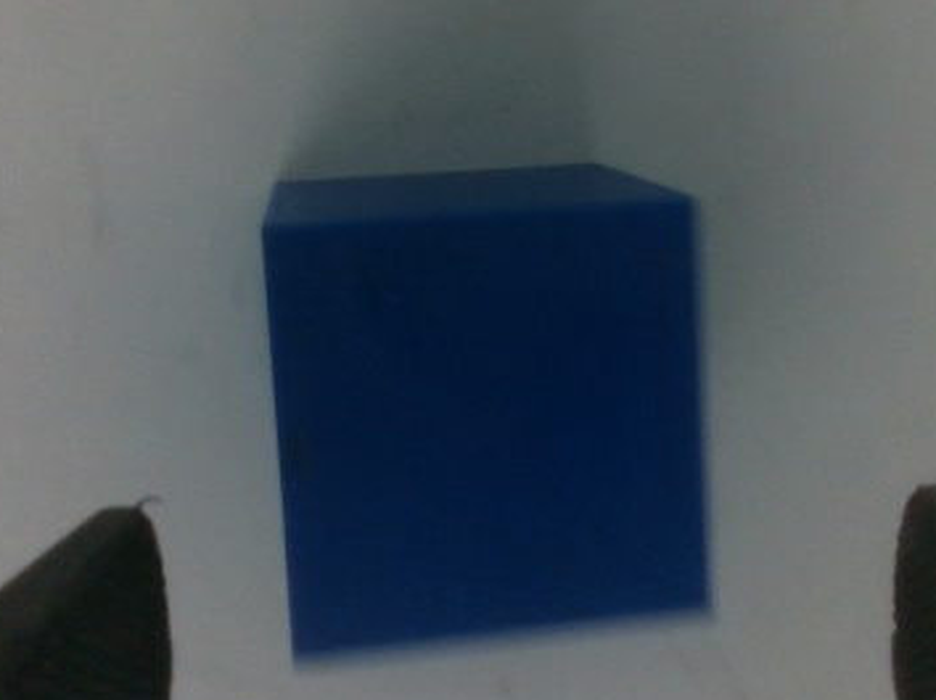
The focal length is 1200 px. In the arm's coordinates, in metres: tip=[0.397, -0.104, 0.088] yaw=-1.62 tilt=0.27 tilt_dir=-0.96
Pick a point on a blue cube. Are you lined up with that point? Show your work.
Blue cube: at (490, 413)
Where the gripper would land: (483, 513)
Gap right in the picture ≈ 0.000 m
Gap up in the picture ≈ 0.012 m
Picture right, in the arm's axes = (cos(yaw), sin(yaw)) = (cos(-1.62), sin(-1.62)) = (-0.049, -0.999)
Picture up, in the arm's axes = (-sin(yaw), cos(yaw)) = (0.999, -0.049)
Move = gap right * picture right + gap up * picture up = 0.000 * (-0.049, -0.999) + 0.012 * (0.999, -0.049) = (0.012, -0.001) m
New position = tip + move = (0.397, -0.104) + (0.012, -0.001) = (0.409, -0.105) m
Length of the move = sqrt(0.012^2 + (-0.001)^2) = 0.012 m
Lined up (within 0.02 m)? 0.012 < 0.02, so yes
